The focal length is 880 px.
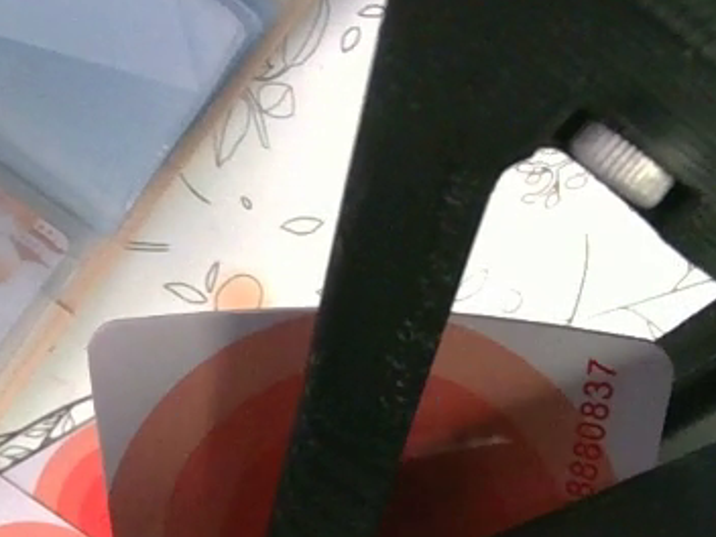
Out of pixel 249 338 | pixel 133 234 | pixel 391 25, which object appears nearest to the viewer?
pixel 391 25

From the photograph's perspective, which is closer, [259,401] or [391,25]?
[391,25]

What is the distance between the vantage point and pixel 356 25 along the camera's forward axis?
0.219 meters

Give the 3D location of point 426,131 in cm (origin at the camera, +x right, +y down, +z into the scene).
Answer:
(0.4, -0.9, 5.7)

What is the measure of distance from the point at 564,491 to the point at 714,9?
51 millimetres

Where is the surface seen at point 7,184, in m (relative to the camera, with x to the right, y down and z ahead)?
(-0.081, -0.019, 0.205)

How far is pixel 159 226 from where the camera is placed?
0.710 ft

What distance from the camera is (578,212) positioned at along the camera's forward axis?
22.8 centimetres

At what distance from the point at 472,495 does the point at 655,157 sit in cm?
4.3

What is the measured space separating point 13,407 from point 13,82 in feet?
0.256

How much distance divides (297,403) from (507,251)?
151 mm

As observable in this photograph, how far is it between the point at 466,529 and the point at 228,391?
2.7 centimetres

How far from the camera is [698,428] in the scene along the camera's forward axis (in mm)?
91

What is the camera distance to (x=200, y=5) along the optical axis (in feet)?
0.608

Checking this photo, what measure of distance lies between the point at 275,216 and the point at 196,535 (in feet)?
0.453

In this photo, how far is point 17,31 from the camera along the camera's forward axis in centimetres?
19.4

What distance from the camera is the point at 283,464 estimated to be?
0.079 m

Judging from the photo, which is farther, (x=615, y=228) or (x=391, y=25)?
(x=615, y=228)

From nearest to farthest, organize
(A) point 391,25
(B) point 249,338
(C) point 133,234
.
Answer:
(A) point 391,25
(B) point 249,338
(C) point 133,234

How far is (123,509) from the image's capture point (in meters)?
0.086

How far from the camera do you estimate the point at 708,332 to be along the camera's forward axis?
0.096 meters

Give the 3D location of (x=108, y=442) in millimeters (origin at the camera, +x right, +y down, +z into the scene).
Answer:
(-24, 17, 84)

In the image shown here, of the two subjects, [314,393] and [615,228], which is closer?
[314,393]
